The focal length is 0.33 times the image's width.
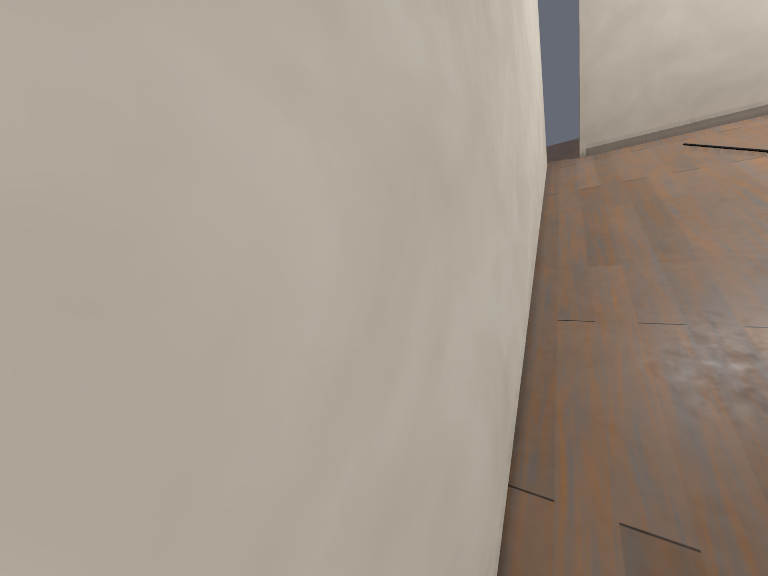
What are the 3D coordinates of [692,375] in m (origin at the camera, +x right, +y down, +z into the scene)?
(1.014, 0.288, 0.909)

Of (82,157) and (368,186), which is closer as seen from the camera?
(82,157)

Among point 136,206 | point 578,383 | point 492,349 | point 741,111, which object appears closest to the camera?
point 136,206

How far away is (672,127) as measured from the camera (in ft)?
8.274

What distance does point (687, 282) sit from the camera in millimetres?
1209

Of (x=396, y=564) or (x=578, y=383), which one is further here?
(x=578, y=383)

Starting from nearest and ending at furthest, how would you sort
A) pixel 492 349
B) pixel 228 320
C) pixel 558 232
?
pixel 228 320
pixel 492 349
pixel 558 232

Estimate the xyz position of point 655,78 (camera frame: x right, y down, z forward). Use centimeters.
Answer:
(235.9, -182.0, 240.5)

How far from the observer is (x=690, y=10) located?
6.988 ft

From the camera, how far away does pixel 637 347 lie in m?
1.050

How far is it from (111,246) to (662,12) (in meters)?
3.789

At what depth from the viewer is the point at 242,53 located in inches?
6.82

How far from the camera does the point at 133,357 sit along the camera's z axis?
12.7 centimetres

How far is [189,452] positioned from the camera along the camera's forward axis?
5.68 inches

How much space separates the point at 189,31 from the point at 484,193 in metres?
0.645

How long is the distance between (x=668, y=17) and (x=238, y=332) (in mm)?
3780

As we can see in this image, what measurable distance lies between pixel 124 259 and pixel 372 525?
30.7 cm

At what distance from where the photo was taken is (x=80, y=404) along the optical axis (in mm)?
113

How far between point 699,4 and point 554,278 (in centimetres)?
261.1

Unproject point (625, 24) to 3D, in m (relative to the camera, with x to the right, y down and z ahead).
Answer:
(2.010, -2.193, 2.304)

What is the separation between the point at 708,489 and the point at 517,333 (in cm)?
57.9

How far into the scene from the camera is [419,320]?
369 millimetres

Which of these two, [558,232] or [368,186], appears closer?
[368,186]
